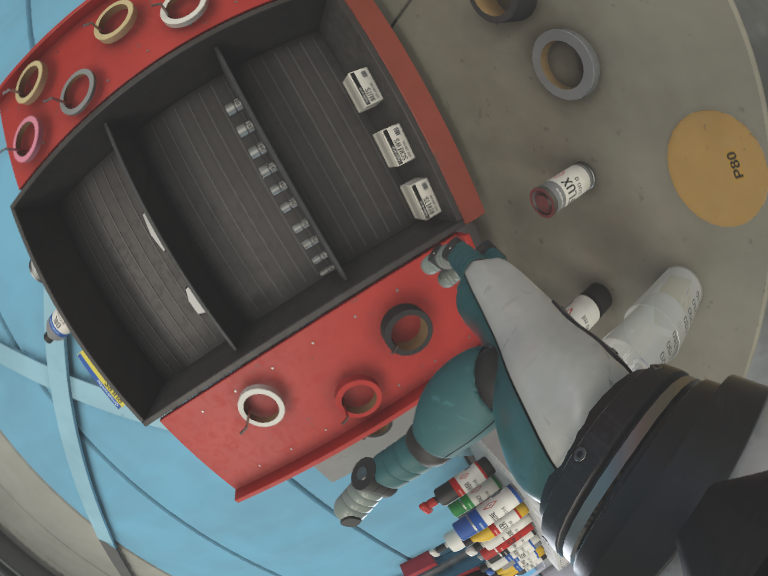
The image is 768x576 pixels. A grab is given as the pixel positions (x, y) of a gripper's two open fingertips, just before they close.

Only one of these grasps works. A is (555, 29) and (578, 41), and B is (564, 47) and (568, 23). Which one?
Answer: B

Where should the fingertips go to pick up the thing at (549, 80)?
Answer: [[550, 23], [561, 48]]

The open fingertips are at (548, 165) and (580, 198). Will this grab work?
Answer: No

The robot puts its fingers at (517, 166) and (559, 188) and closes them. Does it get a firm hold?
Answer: No

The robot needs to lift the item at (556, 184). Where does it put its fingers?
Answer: [[541, 175], [567, 214]]

